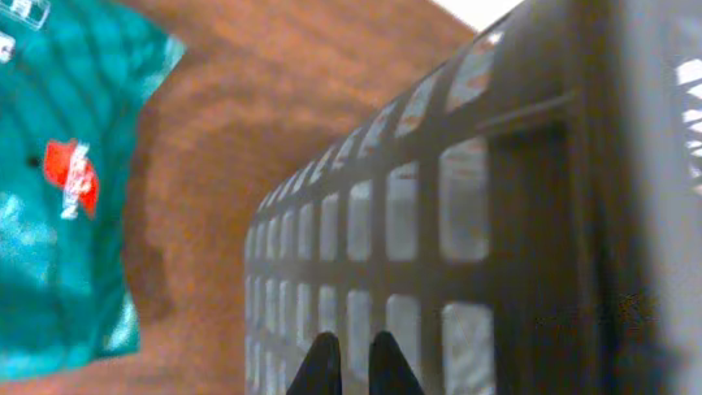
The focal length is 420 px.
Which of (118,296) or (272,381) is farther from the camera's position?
(118,296)

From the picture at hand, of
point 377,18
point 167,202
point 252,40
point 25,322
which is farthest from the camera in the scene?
point 377,18

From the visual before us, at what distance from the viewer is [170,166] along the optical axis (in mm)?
285

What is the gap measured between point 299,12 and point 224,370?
283 millimetres

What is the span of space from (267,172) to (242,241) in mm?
55

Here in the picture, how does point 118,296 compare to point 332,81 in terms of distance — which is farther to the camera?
point 332,81

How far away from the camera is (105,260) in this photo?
235 millimetres

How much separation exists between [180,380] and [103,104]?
0.563ft

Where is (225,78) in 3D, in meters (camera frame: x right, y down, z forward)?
(-0.091, -0.087, 0.314)

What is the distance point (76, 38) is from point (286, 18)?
0.553 feet

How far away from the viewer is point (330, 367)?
0.258ft

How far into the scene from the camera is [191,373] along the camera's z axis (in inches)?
10.76

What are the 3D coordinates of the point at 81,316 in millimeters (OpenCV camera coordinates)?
(-137, 60, 218)

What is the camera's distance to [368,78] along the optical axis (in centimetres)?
38.4

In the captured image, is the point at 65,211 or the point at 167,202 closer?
the point at 65,211

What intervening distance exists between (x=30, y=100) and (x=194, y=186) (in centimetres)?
10.6

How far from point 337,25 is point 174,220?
0.711 feet

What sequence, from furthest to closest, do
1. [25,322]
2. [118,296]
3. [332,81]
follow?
[332,81], [118,296], [25,322]

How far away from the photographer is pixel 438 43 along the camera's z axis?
44.1 centimetres

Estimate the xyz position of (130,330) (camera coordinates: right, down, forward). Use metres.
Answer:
(-0.123, 0.075, 0.239)

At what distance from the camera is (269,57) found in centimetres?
33.5

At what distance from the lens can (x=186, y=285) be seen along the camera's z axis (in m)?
0.279

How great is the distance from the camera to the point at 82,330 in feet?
0.710
